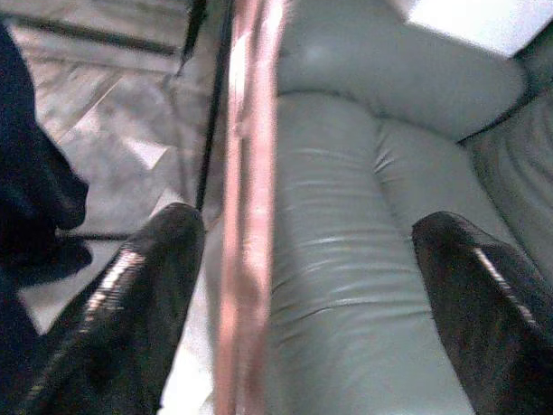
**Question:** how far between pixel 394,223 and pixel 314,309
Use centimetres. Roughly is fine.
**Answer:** Pixel 394,223 and pixel 314,309 sit about 21 centimetres from each other.

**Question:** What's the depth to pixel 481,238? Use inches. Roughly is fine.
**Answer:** In camera coordinates, pixel 481,238 has a depth of 3 inches.

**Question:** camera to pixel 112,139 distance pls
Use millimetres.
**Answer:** The camera sees pixel 112,139 at a depth of 971 millimetres.

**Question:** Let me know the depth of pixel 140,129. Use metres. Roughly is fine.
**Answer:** Pixel 140,129 lies at roughly 1.02 metres from the camera.

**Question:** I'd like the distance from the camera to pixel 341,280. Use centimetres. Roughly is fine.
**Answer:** The camera sees pixel 341,280 at a depth of 47 centimetres.

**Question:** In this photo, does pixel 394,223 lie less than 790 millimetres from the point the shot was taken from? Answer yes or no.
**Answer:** Yes

